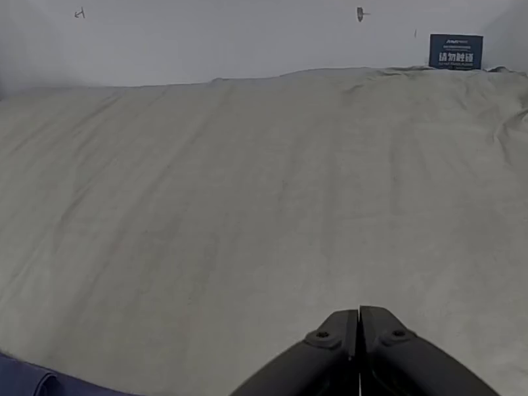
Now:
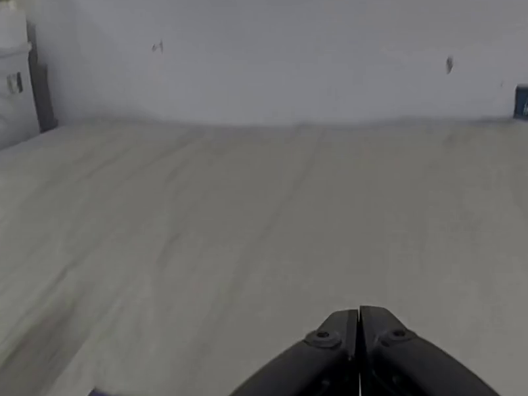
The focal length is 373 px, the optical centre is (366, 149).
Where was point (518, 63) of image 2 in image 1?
[433, 11]
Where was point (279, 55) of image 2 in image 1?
[192, 13]
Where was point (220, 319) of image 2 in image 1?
[100, 276]
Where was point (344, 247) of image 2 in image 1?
[213, 206]
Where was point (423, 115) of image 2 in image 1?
[336, 65]
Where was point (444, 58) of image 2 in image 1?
[355, 8]
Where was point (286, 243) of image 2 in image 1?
[165, 204]
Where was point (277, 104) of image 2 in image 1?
[194, 61]
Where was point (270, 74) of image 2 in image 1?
[185, 32]
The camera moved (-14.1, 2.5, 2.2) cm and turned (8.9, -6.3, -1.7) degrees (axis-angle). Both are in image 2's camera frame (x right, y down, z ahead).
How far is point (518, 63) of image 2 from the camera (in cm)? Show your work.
In image 1: (433, 11)
Lens distortion: too large to triangulate
Estimated depth ≈ 110.4 cm
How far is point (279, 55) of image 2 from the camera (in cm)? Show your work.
In image 1: (192, 13)
Lens distortion: too large to triangulate
Estimated depth ≈ 113.5 cm
